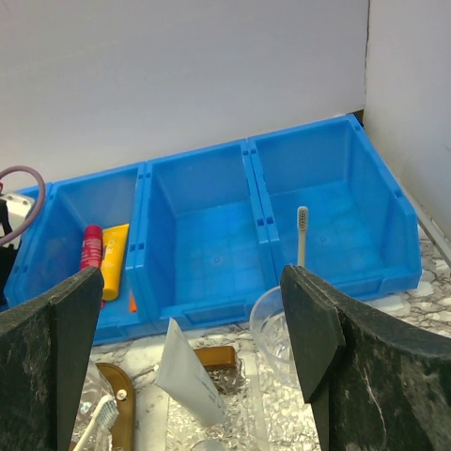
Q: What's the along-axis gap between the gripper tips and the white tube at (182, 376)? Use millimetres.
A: Close to 11 millimetres.
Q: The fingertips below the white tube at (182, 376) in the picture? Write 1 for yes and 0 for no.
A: 0.
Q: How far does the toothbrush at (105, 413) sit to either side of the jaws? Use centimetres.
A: About 7 centimetres to the left, I think.
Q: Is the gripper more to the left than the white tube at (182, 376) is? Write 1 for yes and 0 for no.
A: 0
